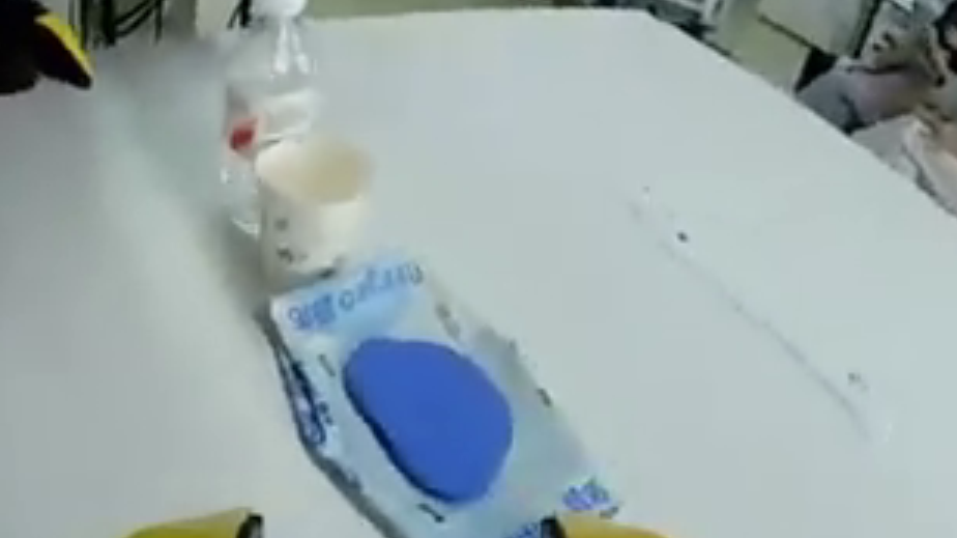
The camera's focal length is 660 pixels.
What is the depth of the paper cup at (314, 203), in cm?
41.5
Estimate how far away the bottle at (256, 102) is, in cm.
41.9
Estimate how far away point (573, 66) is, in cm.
81.7
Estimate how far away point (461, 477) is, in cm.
31.7
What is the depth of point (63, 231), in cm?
42.5
